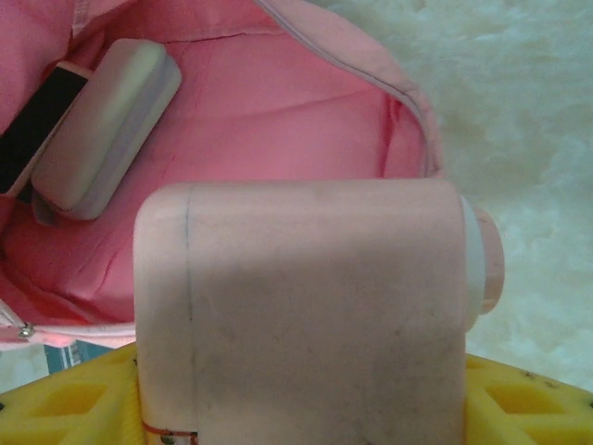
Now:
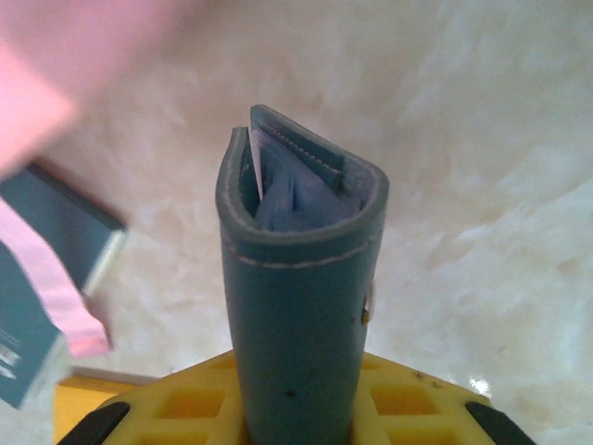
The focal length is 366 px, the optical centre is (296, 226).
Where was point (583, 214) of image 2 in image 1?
out of view
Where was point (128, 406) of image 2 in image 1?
on the gripper
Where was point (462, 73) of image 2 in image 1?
[518, 264]
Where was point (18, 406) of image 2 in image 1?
out of view
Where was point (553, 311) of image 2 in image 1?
out of view
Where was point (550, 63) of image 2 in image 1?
[588, 266]
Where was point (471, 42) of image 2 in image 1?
[524, 242]
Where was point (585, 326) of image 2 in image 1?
out of view
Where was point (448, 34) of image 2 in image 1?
[507, 235]
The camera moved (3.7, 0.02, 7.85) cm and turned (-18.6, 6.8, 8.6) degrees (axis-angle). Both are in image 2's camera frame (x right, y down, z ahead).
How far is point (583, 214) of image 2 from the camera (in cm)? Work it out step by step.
Same point in image 1: out of view, so can't triangulate
Estimated depth ~ 19.5 cm
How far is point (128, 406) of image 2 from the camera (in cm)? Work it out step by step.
Same point in image 1: it moves with the camera, so can't triangulate
Estimated depth ~ 6.3 cm
